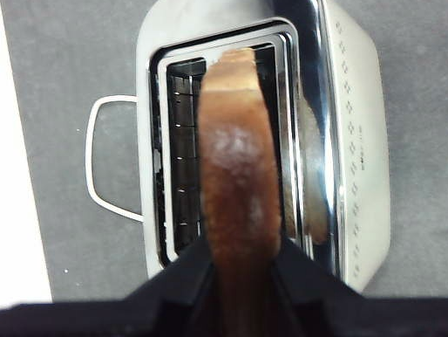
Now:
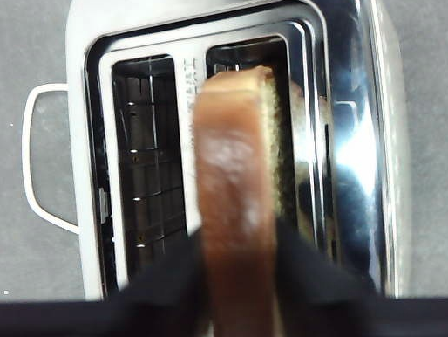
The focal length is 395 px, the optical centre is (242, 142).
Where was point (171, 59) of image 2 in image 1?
[204, 61]
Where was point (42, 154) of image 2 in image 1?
[101, 153]
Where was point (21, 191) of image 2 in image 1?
[83, 184]
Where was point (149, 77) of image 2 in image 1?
[189, 77]
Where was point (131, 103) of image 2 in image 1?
[177, 93]
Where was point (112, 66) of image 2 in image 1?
[167, 67]
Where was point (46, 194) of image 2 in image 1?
[104, 185]
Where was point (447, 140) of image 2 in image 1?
[420, 129]
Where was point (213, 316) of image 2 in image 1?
moved
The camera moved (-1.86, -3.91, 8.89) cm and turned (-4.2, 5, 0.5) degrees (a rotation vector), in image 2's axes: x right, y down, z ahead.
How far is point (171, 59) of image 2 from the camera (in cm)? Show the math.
Match in image 1: (204, 61)
Lens distortion: small
Corrected for the turn = (204, 61) rotated by (4.2, -5, -0.5) degrees = (167, 30)
Shift in y = 30 - 59 = -29 px
Pixels from centre = 30 - 142 = -112 px
Depth = (focal length × move down - pixels from centre × move ahead) / shift = (395 × (-3.91) - (-112) × 8.89) / (-29) = (-1544.45 - (-995.68)) / (-29) = -548.77 / (-29) = 18.9 cm
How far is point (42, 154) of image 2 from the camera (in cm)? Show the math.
Match in image 1: (101, 153)
Lens distortion: small
Corrected for the turn = (101, 153) rotated by (4.2, -5, -0.5) degrees = (61, 125)
Shift in y = 125 - 154 = -29 px
Pixels from centre = 125 - 142 = -17 px
Depth = (focal length × move down - pixels from centre × move ahead) / shift = (395 × (-3.91) - (-17) × 8.89) / (-29) = (-1544.45 - (-151.13)) / (-29) = -1393.32 / (-29) = 48.0 cm
